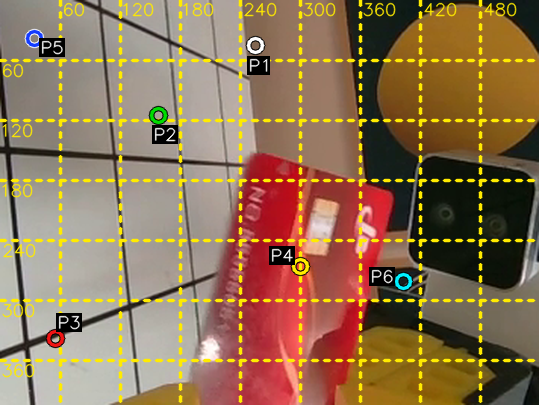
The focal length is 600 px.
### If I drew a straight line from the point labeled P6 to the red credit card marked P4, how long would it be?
60cm

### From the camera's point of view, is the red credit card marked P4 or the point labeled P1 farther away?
The point labeled P1

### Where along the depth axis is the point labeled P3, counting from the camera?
32cm

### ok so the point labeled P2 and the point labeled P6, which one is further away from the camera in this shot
The point labeled P6

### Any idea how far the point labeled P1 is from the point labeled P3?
49cm

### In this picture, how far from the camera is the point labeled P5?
33cm

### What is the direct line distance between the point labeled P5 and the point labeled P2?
14cm

